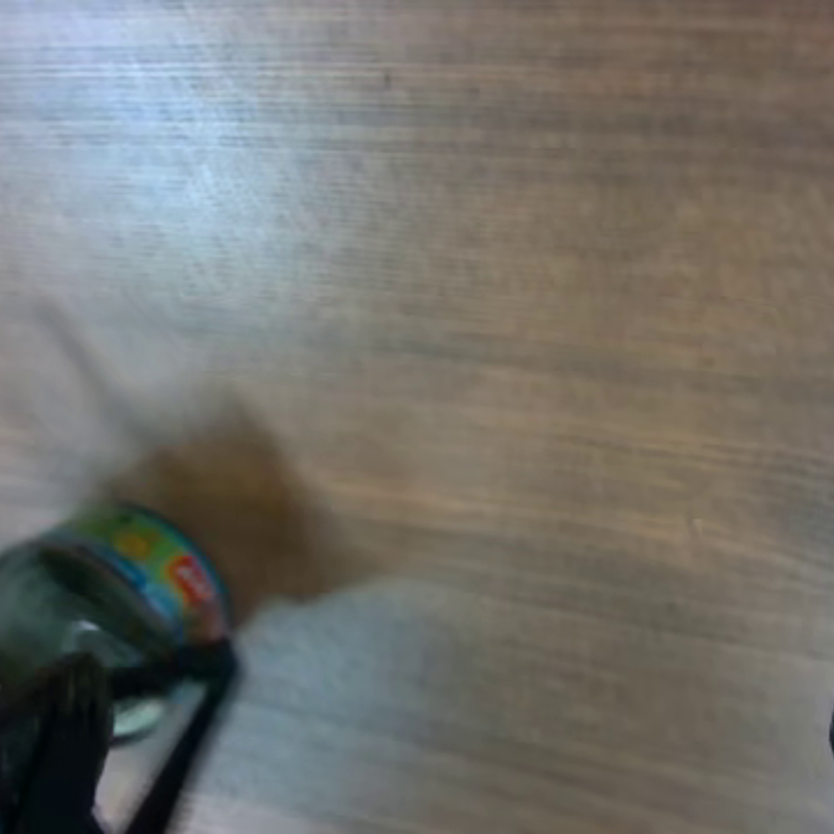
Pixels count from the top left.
- need to line the fingers up with the can at pixel (x=105, y=589), which way, left or right?
(a) right
(b) left
- b
- how much further does the gripper need to advance to be level with the can at pixel (x=105, y=589)
(a) 229mm
(b) 104mm
- b
